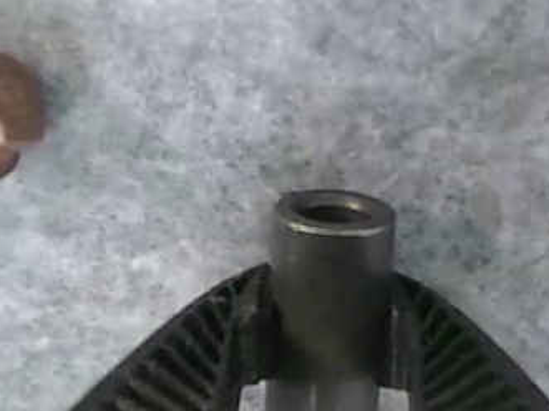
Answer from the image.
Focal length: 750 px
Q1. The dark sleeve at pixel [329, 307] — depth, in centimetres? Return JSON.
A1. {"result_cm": 11.0}

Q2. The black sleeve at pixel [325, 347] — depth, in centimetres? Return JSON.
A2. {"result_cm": 11.2}

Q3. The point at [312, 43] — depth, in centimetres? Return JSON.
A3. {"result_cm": 11.3}

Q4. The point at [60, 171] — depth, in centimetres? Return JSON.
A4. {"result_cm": 12.5}

